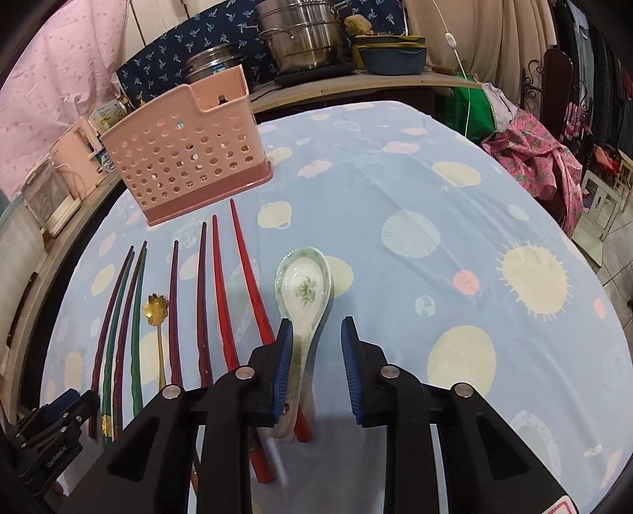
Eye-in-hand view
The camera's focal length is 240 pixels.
Question: Estimate depth: the point at (270, 461). In cm, please.
Answer: 9.7 cm

Question: distance from the point at (270, 461) to the point at (393, 311)? In cm, please.
Answer: 11.2 cm

Question: Say the depth of the point at (516, 297). In cm, please.
Answer: 12.3 cm

Question: Tell me how much more distant the point at (173, 79) is than the point at (479, 282). In cm, please.
Answer: 66.2 cm

Question: What is the Euclidean distance between the point at (219, 393) and the point at (516, 297)? In cm, please.
Answer: 17.4 cm

Question: Between the point at (393, 311) and the point at (219, 393), which is at greater depth?
Answer: The point at (393, 311)

Question: What is the distance between the camera and the point at (325, 156)? In cm, please.
Answer: 28.0 cm

